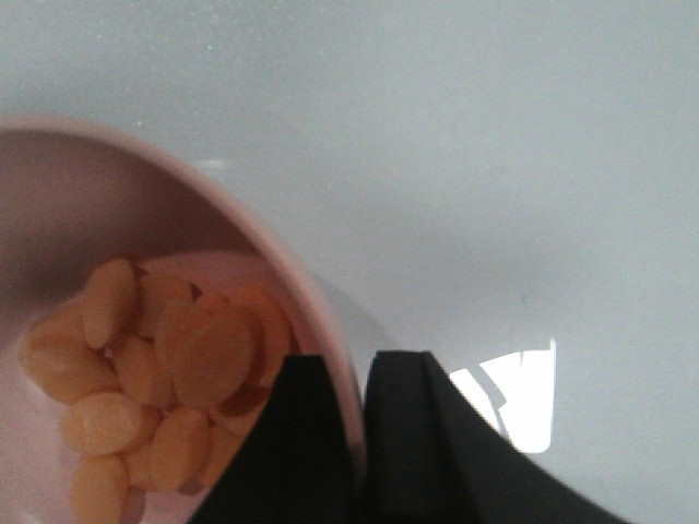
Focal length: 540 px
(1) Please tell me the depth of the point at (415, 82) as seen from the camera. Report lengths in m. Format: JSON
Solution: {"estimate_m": 0.158}
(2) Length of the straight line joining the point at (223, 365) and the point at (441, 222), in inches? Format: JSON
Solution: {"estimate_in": 2.9}
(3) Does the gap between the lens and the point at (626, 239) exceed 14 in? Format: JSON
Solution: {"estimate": false}
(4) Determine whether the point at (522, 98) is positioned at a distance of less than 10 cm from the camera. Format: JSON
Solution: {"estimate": false}
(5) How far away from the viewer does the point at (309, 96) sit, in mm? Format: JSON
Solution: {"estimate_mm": 161}
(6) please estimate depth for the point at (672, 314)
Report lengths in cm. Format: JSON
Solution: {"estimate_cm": 15.9}
